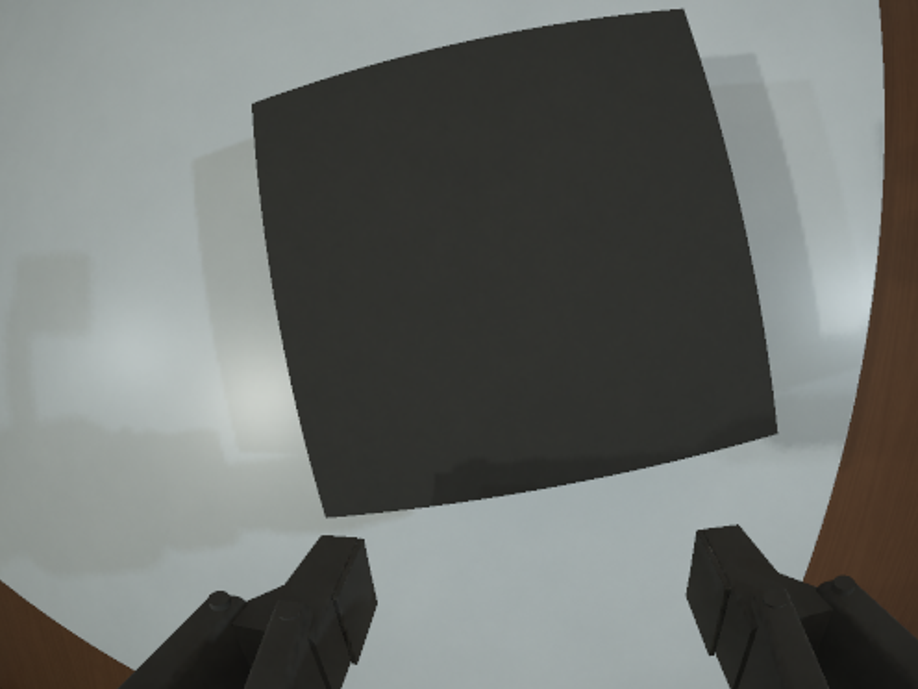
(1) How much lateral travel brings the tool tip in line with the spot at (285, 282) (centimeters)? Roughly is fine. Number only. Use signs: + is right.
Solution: -7
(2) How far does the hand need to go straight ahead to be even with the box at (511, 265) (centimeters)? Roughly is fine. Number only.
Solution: 4
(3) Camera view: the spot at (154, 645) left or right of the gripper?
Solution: left
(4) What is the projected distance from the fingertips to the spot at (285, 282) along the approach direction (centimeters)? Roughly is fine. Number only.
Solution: 4
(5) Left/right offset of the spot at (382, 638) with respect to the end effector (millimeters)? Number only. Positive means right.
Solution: -67
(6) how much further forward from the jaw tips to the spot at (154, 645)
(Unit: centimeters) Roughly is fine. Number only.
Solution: 8
